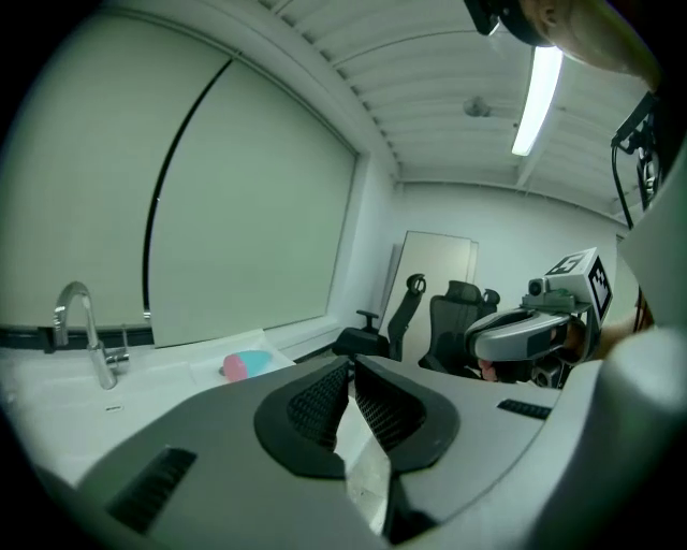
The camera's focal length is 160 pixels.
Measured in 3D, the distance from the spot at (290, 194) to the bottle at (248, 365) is 4.6 ft.
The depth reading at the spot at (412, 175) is 7.9 ft.
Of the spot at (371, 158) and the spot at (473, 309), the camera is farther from the spot at (371, 158).
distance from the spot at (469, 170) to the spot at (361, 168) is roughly 5.8 ft
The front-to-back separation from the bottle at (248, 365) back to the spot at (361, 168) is 5.1 ft.
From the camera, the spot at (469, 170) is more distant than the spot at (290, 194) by 1.9 ft.
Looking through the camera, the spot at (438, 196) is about 7.7 ft away.
